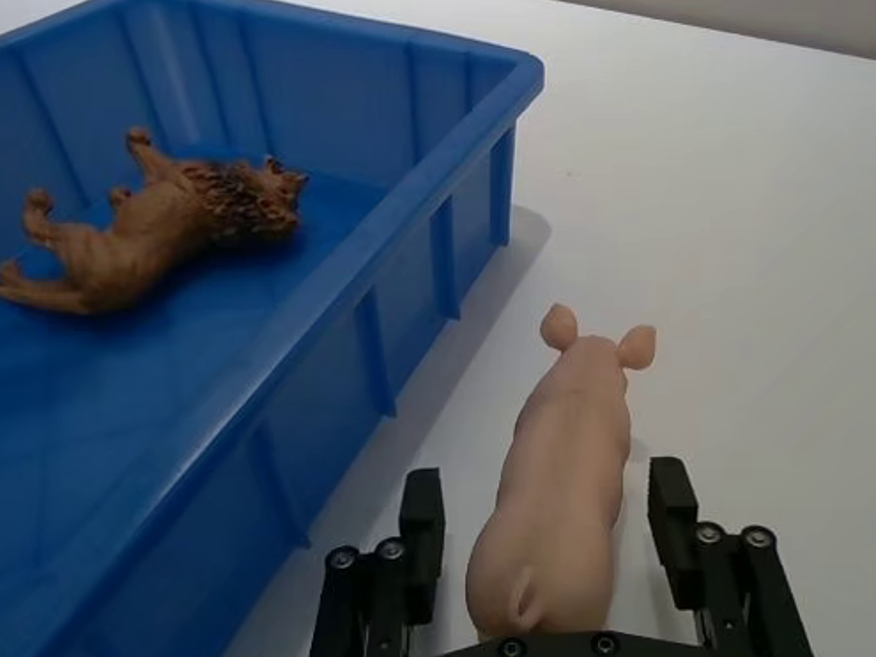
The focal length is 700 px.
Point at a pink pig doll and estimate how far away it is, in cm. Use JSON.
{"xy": [574, 399], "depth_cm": 17.2}
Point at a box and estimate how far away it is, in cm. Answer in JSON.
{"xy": [494, 71], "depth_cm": 25.0}
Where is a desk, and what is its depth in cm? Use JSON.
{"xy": [813, 273], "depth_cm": 28.4}
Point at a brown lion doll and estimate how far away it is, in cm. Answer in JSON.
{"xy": [149, 224], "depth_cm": 23.7}
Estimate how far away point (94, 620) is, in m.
0.106
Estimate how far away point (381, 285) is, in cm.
18.3
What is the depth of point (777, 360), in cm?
24.6
